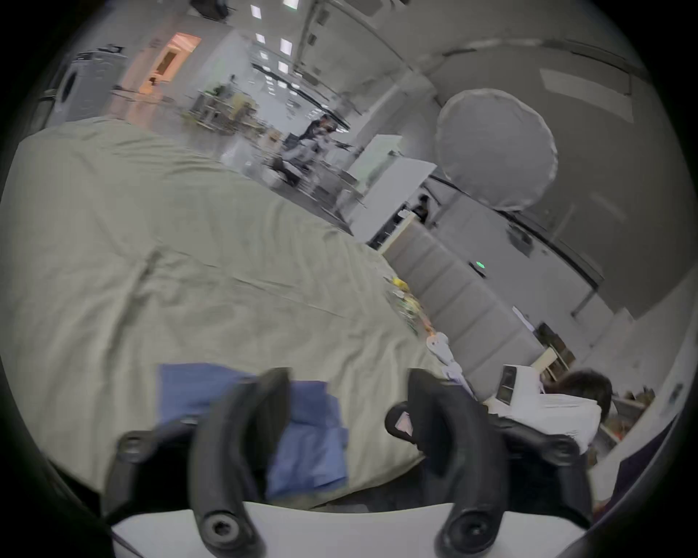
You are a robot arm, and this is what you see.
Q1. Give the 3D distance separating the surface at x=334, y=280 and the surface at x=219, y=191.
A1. ~52.5 centimetres

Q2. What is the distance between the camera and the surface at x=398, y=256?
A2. ~130.6 centimetres

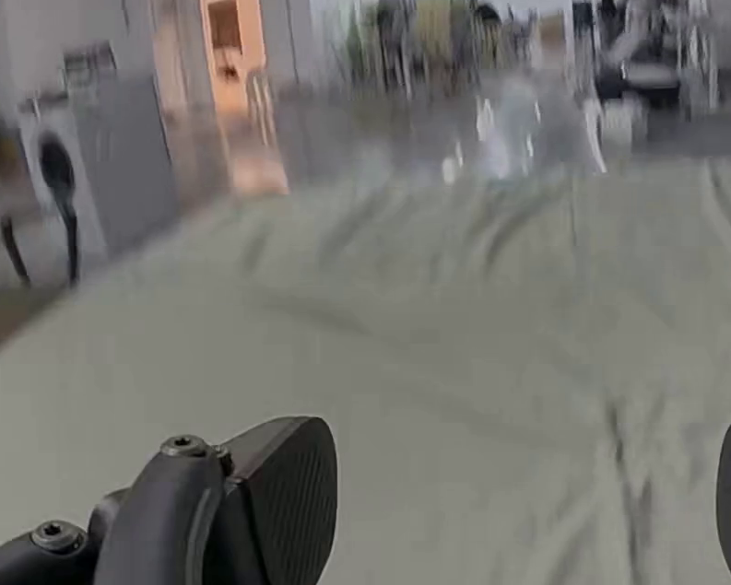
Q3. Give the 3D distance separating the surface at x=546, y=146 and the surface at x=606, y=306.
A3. ~285.0 centimetres

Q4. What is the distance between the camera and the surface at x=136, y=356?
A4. ~70.9 centimetres

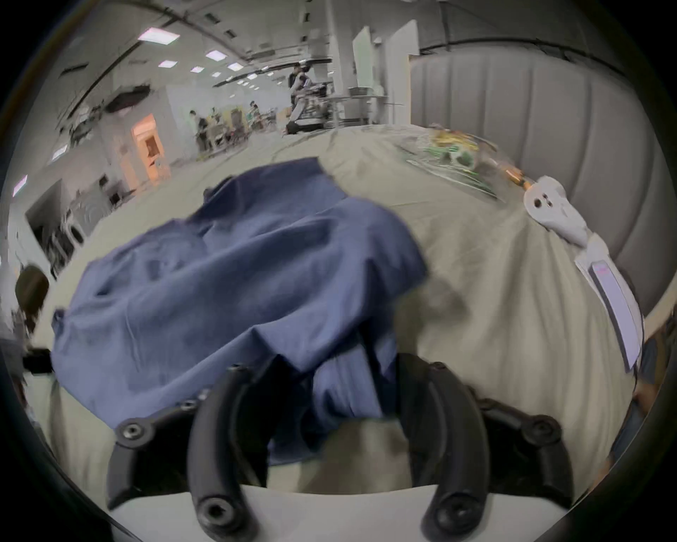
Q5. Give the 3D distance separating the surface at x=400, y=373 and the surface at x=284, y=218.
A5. ~17.4 centimetres

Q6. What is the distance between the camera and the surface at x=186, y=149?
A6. ~418.7 centimetres

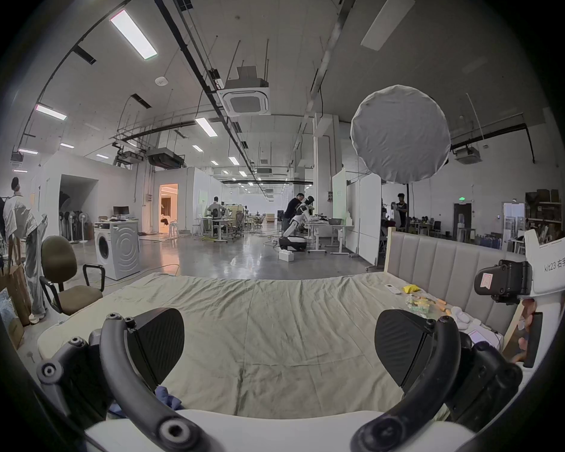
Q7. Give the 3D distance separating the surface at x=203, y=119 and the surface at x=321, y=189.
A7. ~441.6 centimetres

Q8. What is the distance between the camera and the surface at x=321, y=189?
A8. ~594.0 centimetres

